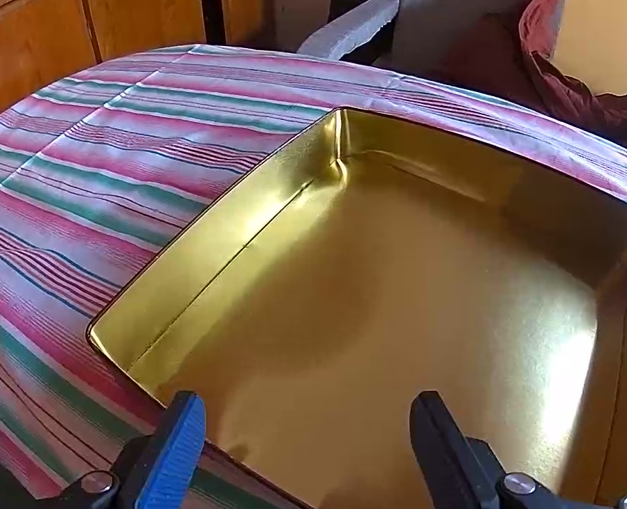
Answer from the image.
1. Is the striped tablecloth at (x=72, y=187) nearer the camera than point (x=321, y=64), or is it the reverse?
striped tablecloth at (x=72, y=187)
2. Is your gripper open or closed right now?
My gripper is open, with its two fingers spread apart.
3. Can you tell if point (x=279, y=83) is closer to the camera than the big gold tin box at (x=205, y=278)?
no
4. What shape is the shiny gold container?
Rectangular, with raised sides
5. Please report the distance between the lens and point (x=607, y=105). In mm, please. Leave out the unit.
666
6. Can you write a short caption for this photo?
An empty, shiny gold tray rests on a striped tablecloth in front of the gripper.
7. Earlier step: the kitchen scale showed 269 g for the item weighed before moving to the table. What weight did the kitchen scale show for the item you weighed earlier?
The scale showed 269 g.
